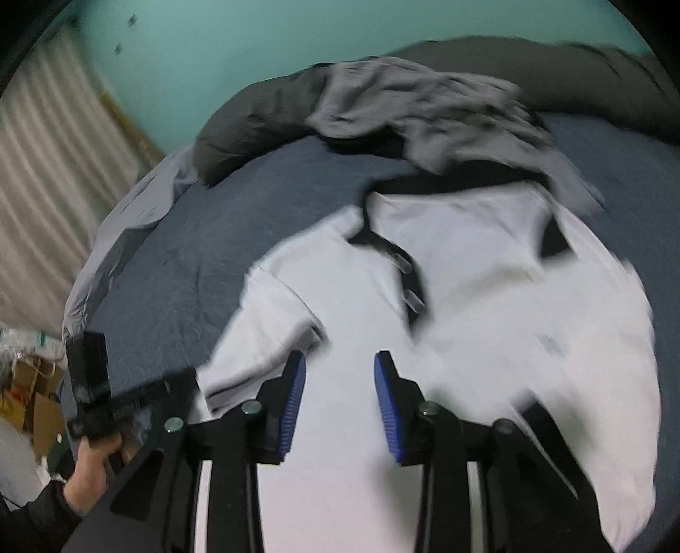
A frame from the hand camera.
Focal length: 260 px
The camera's distance to pixel x=543, y=403 is greater than its distance to pixel x=459, y=437 by 66 mm.
From the lens, pixel x=384, y=274 is about 254 mm away.
The range from the camera to pixel x=491, y=206 is 229 mm.
